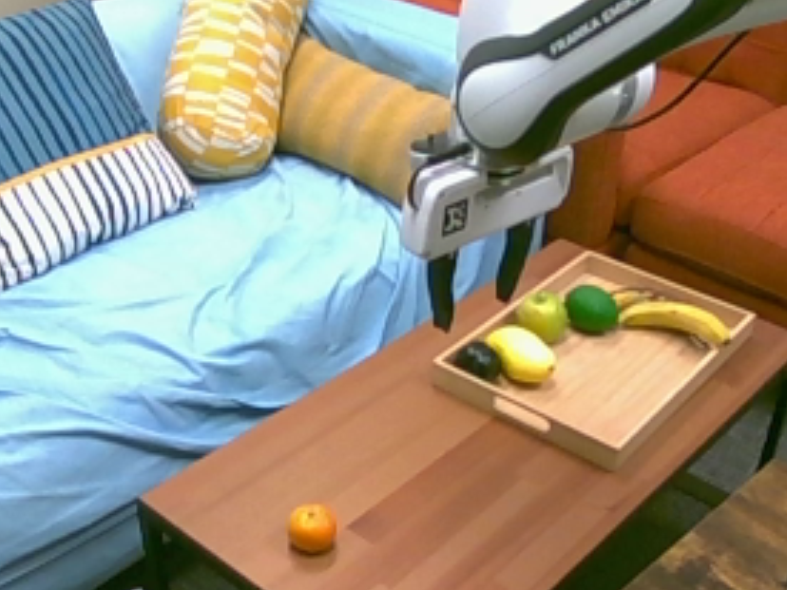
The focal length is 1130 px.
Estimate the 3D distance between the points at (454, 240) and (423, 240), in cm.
4.1
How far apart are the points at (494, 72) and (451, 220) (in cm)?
19.6
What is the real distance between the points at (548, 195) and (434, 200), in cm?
16.3
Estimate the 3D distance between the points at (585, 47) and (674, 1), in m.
0.071
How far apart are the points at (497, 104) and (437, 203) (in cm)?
16.0
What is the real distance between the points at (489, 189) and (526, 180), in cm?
5.2
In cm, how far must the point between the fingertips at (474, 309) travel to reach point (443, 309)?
5.5
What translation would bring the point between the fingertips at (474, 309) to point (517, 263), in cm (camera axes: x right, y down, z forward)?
4.2, -4.6, -0.7
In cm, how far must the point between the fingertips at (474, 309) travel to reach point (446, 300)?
6.4
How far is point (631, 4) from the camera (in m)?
0.772
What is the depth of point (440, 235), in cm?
102.5
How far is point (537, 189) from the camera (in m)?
1.092
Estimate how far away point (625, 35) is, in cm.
78.3
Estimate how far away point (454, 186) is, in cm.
100.6
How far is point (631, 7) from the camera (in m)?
0.773
